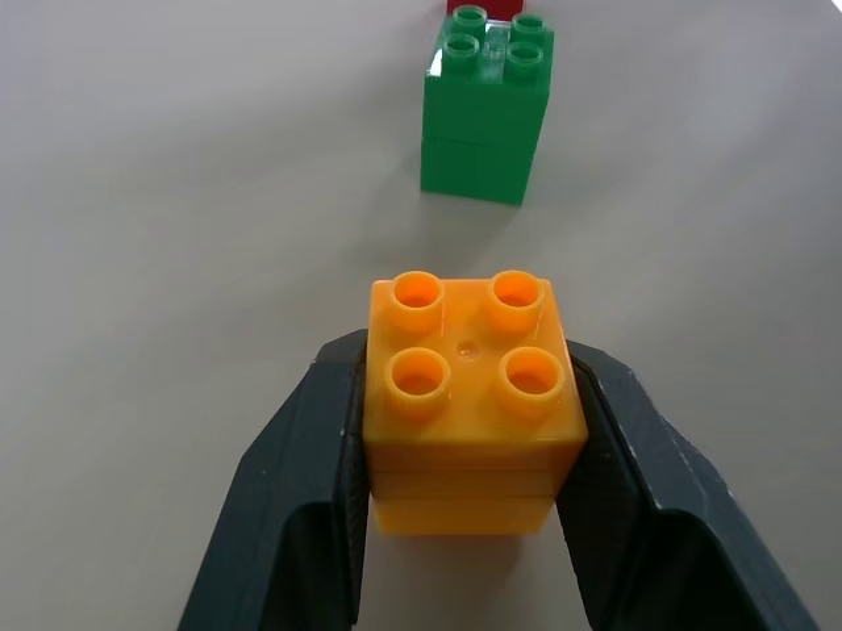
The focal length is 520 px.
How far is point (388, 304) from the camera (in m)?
0.08
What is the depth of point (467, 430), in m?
0.07
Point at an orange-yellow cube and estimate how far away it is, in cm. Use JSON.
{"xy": [469, 400], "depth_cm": 7.4}
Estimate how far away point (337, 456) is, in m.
0.06
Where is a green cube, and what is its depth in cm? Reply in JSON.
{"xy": [486, 117], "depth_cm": 14.4}
